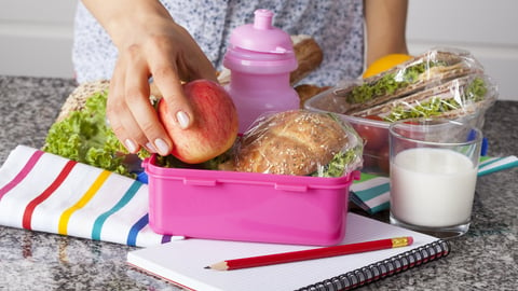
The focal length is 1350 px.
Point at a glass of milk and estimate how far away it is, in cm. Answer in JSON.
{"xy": [434, 175], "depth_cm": 116.7}
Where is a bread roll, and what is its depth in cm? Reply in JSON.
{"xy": [290, 143], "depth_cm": 112.7}
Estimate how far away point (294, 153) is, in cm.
111.8
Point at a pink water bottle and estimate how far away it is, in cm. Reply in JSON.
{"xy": [260, 69], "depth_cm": 125.2}
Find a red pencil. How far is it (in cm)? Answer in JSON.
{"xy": [313, 253], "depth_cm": 110.8}
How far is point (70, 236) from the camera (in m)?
1.167
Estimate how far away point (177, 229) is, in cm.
114.4
